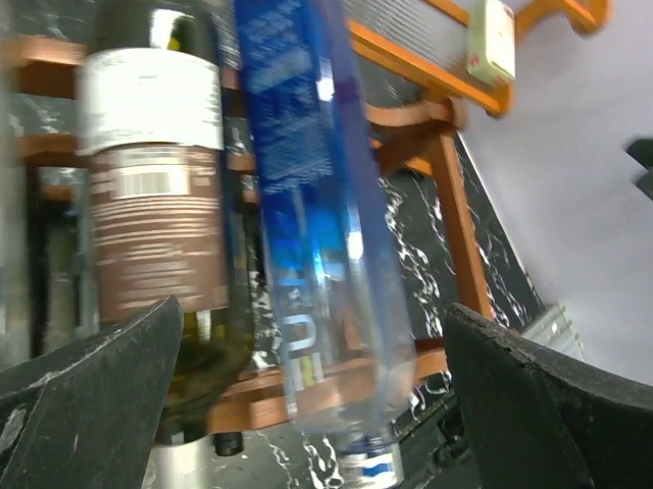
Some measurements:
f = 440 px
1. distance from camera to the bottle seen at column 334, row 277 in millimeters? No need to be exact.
approximately 240 mm
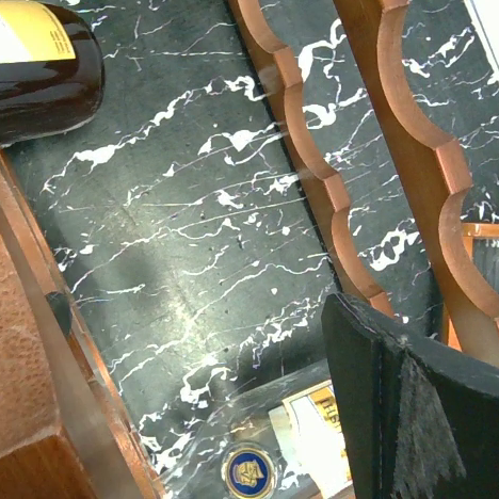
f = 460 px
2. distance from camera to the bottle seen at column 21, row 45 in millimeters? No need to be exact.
approximately 190 mm
